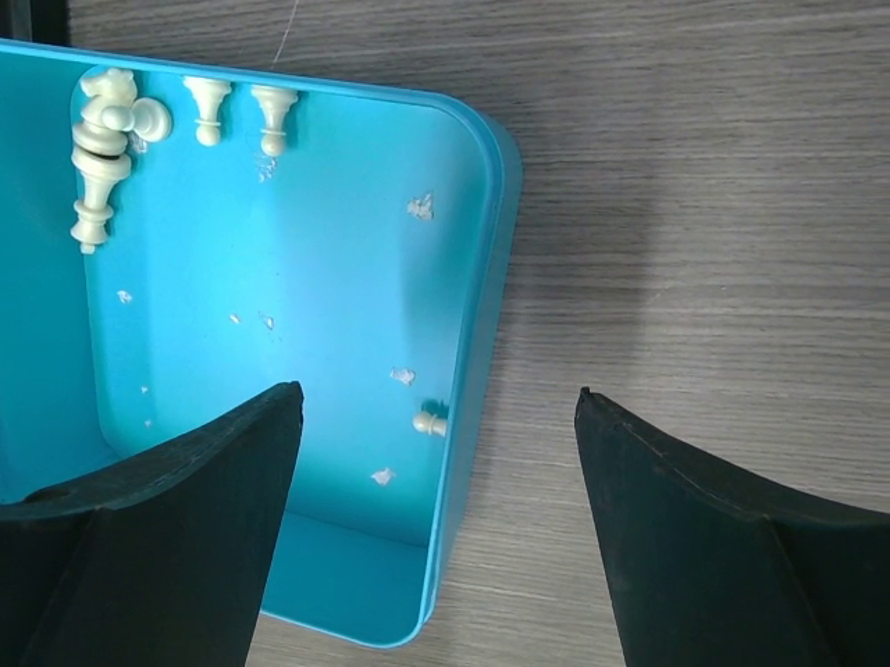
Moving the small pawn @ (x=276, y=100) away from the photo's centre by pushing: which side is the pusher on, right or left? right
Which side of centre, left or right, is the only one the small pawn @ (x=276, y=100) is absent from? right
